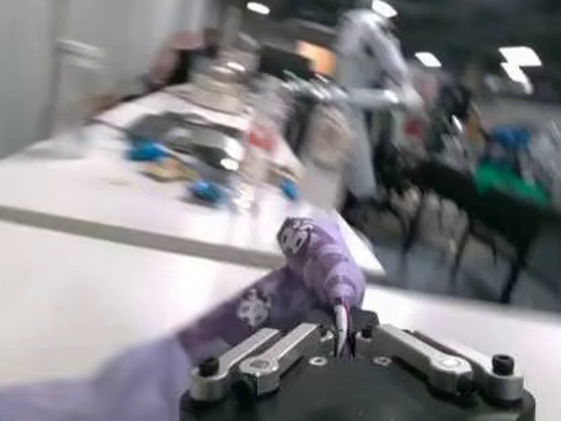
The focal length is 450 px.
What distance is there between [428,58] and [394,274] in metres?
4.83

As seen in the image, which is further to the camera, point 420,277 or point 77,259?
point 420,277

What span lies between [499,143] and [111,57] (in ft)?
17.11

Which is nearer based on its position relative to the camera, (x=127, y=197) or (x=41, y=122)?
(x=127, y=197)

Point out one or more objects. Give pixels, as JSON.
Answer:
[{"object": "shirt", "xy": [275, 305]}]

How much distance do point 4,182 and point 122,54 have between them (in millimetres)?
3765

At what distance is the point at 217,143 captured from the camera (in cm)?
122.9

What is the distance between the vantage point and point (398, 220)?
4.07 meters

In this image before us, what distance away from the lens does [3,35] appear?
209.8 centimetres

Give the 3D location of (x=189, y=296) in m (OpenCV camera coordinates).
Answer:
(-0.091, 0.087, 0.460)

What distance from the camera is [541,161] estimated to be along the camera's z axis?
20.034ft

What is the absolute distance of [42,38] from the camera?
8.067 feet

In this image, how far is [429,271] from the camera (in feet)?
9.92

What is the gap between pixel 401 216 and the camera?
3998 mm

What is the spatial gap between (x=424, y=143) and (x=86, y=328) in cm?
533.3

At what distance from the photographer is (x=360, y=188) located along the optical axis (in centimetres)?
229.2

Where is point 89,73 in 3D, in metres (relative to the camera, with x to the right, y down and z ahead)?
(-0.321, -0.232, 0.776)

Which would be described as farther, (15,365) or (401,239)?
(401,239)
